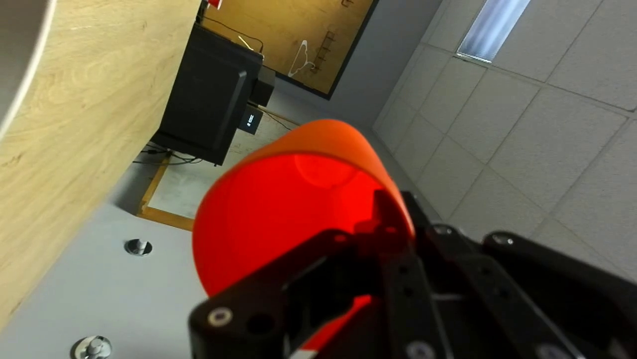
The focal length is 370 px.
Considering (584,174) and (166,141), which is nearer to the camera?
(166,141)

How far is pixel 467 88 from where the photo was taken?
2509 millimetres

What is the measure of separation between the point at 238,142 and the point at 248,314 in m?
2.025

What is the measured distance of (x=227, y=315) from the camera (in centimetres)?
8.5

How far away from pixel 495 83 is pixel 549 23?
406mm

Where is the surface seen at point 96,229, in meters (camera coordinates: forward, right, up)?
(1.175, -0.722, -0.156)

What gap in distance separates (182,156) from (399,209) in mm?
1688

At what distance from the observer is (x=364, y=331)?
0.084 m

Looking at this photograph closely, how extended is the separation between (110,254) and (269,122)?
5.091 feet

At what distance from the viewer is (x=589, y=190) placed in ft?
5.278

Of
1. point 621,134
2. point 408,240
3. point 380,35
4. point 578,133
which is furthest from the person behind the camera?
point 380,35

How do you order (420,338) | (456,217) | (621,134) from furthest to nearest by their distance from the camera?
1. (456,217)
2. (621,134)
3. (420,338)

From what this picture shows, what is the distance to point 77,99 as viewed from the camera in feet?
1.313

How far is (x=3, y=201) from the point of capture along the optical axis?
1.031ft

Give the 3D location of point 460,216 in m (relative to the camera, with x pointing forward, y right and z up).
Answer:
(2.243, 0.855, -0.222)

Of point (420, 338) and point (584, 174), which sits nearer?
point (420, 338)

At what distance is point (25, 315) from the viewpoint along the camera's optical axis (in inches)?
34.26

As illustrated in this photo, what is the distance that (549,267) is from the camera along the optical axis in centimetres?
10.5

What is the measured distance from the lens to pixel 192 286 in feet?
3.841

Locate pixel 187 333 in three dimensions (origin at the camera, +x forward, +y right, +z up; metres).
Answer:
(0.078, -0.028, -0.033)

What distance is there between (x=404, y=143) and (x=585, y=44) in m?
1.418

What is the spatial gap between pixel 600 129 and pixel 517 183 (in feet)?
1.458

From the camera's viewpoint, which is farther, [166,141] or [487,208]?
[487,208]
